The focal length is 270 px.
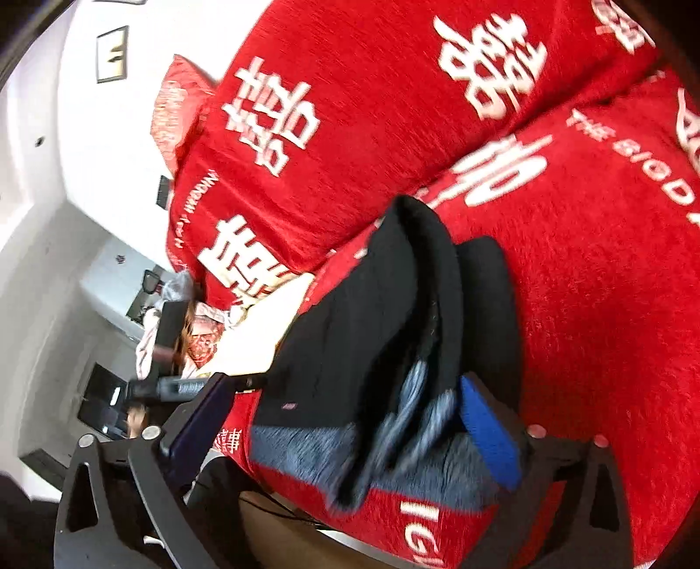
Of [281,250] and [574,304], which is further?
[281,250]

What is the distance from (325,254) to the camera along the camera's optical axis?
26.49 inches

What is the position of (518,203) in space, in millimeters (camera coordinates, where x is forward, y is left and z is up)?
(224, -182, 98)

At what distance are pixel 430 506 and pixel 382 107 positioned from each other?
1.662 ft

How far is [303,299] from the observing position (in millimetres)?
645

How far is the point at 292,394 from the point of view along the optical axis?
0.23 m

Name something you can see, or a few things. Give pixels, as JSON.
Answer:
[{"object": "pants", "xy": [385, 333]}]

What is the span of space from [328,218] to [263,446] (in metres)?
0.47

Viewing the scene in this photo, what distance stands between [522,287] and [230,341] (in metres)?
0.91

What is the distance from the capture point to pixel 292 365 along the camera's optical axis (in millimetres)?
254

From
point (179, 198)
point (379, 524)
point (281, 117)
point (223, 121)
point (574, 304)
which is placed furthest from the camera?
point (179, 198)

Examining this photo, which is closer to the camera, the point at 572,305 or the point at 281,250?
the point at 572,305

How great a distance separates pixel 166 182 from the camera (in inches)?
41.86

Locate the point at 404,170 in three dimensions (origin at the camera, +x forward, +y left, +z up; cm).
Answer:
(42.7, -10.8, 22.3)

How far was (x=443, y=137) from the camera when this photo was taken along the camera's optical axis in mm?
354

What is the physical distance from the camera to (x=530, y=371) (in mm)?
135

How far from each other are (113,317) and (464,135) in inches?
144.57

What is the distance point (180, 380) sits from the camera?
8.14 inches
